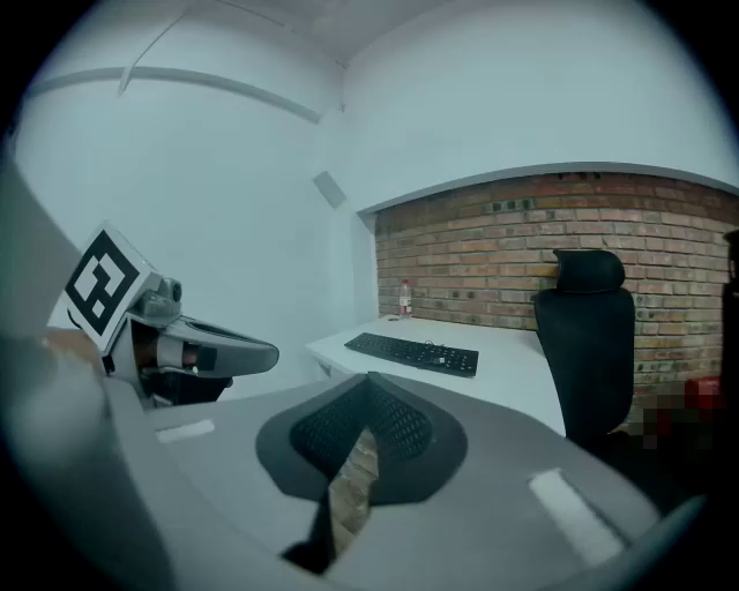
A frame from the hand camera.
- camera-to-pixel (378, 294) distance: 116 centimeters.
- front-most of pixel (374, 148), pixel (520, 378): Pixel (520, 378).
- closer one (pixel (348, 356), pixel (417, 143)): Pixel (348, 356).
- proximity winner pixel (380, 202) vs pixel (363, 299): Pixel (380, 202).
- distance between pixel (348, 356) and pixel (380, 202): 79 centimeters.
